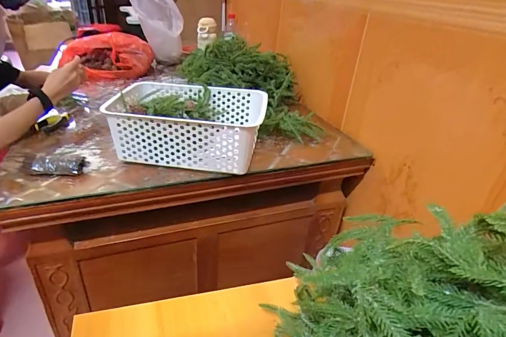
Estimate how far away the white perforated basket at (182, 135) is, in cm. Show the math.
Endpoints: (99, 108), (260, 126)
Real span: about 34.8 cm
Span in the image = sqrt((260 - 99)^2 + (126 - 108)^2) = 162 px
Focal length: about 330 px
Distance = focal length * real span / span in the image = 330 * 34.8 / 162 = 70.9 cm
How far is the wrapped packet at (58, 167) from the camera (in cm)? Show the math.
Endpoints: (29, 167), (85, 166)
Real span: about 10.8 cm
Span in the image = sqrt((85 - 29)^2 + (167 - 166)^2) = 56 px
Distance = focal length * real span / span in the image = 330 * 10.8 / 56 = 63.6 cm
